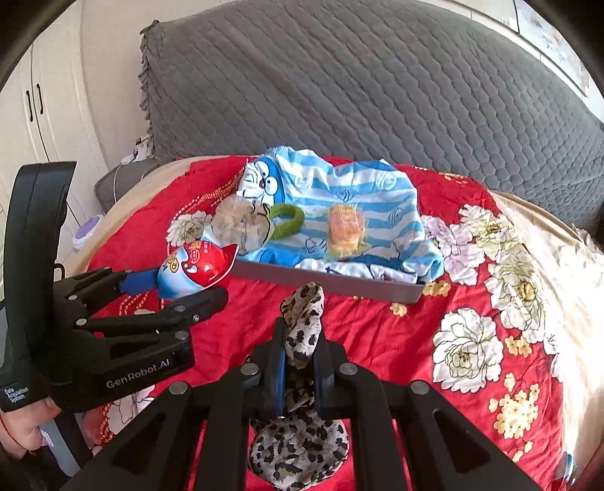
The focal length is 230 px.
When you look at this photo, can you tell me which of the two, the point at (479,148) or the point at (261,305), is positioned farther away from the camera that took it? The point at (479,148)
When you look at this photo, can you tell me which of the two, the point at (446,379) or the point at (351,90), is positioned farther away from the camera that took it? The point at (351,90)
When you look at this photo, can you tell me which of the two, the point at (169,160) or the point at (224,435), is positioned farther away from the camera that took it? The point at (169,160)
